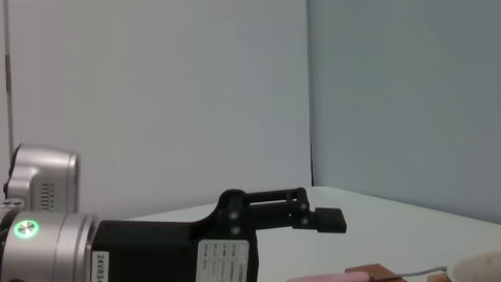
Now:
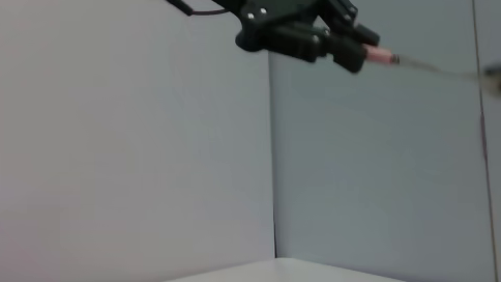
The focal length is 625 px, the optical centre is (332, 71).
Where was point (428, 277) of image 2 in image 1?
[470, 208]
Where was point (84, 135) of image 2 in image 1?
[118, 56]
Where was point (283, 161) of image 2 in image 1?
[319, 88]
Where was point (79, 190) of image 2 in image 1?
[114, 111]
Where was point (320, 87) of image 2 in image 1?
[360, 12]
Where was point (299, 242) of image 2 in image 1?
[336, 170]
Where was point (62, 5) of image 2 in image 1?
out of view
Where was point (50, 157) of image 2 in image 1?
[84, 77]
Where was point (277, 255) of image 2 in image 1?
[313, 182]
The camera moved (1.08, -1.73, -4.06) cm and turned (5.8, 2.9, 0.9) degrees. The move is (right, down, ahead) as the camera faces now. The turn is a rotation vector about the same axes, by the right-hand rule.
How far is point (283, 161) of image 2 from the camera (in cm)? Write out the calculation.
In image 1: (319, 88)
Lens distortion: small
Corrected for the turn = (319, 88) rotated by (-5.8, -2.9, -0.9) degrees = (288, 152)
Shift in y = 152 - 161 = -9 px, too small to triangulate
Depth ≈ 99.1 cm
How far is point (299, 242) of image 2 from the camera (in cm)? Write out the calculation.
In image 1: (336, 170)
Lens distortion: small
Corrected for the turn = (336, 170) rotated by (-5.8, -2.9, -0.9) degrees = (306, 236)
Shift in x = 306 - 299 = 7 px, too small to triangulate
Depth ≈ 95.7 cm
